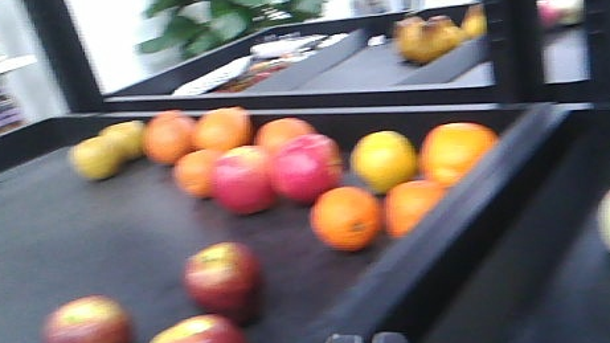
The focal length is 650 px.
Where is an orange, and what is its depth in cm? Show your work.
Position in the image: (346, 217)
Endpoints: (310, 219), (380, 219)
Apparent size = 380 - 310 = 70 px
Real size ≈ 8.2 cm
Distance = focal length * real size / apparent size = 650 * 8.2 / 70 = 76.1 cm
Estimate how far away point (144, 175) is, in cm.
120.1
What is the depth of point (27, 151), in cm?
146.5
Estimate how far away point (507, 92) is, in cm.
92.8
